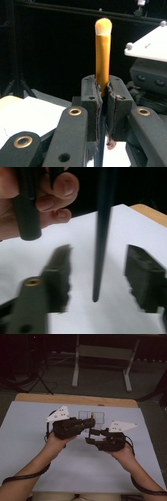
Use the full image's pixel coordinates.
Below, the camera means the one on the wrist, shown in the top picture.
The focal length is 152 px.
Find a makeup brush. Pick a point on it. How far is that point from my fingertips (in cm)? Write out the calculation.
Where the fingertips would meet: pixel (99, 93), depth: about 11.4 cm
Makeup brush: pixel (103, 52), depth: about 8.7 cm
Forward = object depth - fingertip depth = 8.7 - 11.4 = -2.7 cm
Right of the fingertips: about 0.0 cm
Down from the fingertips: about -2.5 cm
Distance = sqrt(forward^2 + right^2 + down^2) = sqrt((-2.7)^2 + 0.0^2 + (-2.5)^2) = 3.7 cm
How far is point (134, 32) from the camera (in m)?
1.075
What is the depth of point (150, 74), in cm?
15.8
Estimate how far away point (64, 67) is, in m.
1.360
